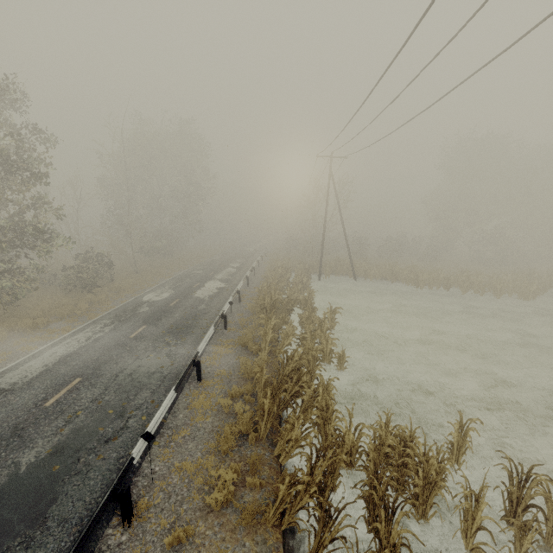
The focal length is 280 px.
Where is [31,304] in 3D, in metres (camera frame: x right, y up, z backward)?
(-16.02, -1.84, -18.08)

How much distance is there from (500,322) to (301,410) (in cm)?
1685

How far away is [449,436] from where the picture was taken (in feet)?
28.6

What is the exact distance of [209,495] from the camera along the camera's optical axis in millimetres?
6238

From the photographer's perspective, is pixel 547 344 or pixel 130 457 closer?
pixel 130 457

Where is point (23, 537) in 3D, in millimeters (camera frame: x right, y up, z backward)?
(-4752, -4899, -5199)

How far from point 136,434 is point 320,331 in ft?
26.9

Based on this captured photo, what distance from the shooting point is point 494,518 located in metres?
6.32

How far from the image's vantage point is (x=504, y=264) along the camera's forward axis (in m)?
34.8

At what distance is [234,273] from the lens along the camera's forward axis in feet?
98.0

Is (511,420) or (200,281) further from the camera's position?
(200,281)

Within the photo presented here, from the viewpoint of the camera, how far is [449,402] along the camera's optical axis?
10398mm

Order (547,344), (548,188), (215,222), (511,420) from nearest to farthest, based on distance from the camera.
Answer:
(511,420), (547,344), (548,188), (215,222)

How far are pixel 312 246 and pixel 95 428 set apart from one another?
1194 inches

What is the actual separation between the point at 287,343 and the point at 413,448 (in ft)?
22.1

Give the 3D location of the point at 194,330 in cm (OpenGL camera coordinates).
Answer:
(-437, -289, -1479)

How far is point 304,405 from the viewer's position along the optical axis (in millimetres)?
8477

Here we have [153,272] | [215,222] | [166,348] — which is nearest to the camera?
[166,348]

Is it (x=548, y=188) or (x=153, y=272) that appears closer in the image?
(x=153, y=272)
